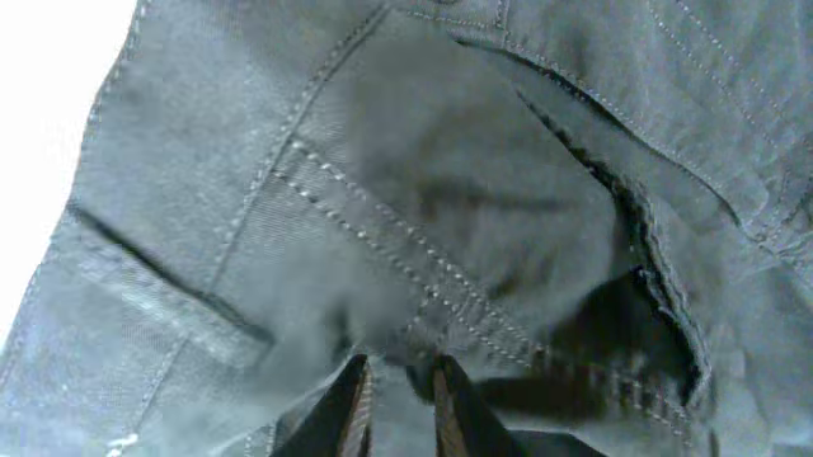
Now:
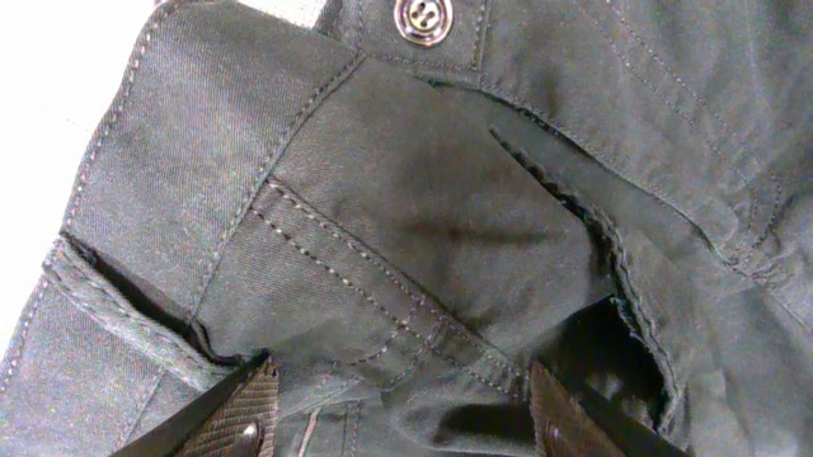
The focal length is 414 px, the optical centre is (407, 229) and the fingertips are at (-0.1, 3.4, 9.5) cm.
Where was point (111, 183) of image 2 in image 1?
[117, 145]
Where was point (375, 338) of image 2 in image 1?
[406, 306]
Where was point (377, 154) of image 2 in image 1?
[402, 113]
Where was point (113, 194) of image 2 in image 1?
[120, 158]
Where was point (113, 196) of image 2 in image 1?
[120, 159]
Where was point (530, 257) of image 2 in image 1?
[553, 225]
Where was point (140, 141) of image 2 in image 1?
[148, 99]
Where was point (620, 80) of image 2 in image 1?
[652, 40]
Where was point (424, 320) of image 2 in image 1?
[451, 287]
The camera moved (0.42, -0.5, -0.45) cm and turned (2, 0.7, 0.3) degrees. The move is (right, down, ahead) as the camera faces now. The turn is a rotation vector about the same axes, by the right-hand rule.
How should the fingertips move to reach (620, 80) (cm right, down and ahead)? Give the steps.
Same point in image 1: (652, 40)
Lens distortion: small
Without the rotation = (652, 40) rotated by (-2, -0.7, -0.3) degrees = (641, 57)
Parallax in y = 57 − 80 = -23 px
Pixels from centre = 57 − 229 = -172 px
Depth = (focal length × move down − pixels from centre × move ahead) / parallax = (414 × (-0.5) − (-172) × (-0.45)) / (-23) = (-207 − 77.4) / (-23) = -284.4 / (-23) = 12.4 cm
Right of the camera = (x − centre x) × depth / focal length = (620 − 407) × 12.4 / 414 = 6.4 cm
Down from the camera = (y − centre y) × depth / focal length = (80 − 229) × 12.4 / 414 = -4.5 cm
Offset = (right, down, depth) − fingertips = (6.4, -4.5, 12.4) − (-0.1, 3.4, 9.5) = (6.5, -7.9, 2.9) cm
Between the fingers? no
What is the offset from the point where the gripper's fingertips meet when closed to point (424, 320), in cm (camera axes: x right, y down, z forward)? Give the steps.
Same point in image 1: (451, 287)
Lens distortion: small
Without the rotation = (451, 287) rotated by (-2, -0.7, -0.3) degrees = (446, 302)
Parallax in x = 446 − 424 = 22 px
Pixels from centre = 446 − 407 = 39 px
Depth = (focal length × move right − pixels from centre × move ahead) / parallax = (414 × 0.42 − 39 × (-0.45)) / 22 = (173.88 − (-17.55)) / 22 = 191.43 / 22 = 8.7 cm
Right of the camera = (x − centre x) × depth / focal length = (424 − 407) × 8.7 / 414 = 0.4 cm
Down from the camera = (y − centre y) × depth / focal length = (320 − 229) × 8.7 / 414 = 1.9 cm
Offset = (right, down, depth) − fingertips = (0.4, 1.9, 8.7) − (-0.1, 3.4, 9.5) = (0.5, -1.5, -0.8) cm
Between the fingers? maybe
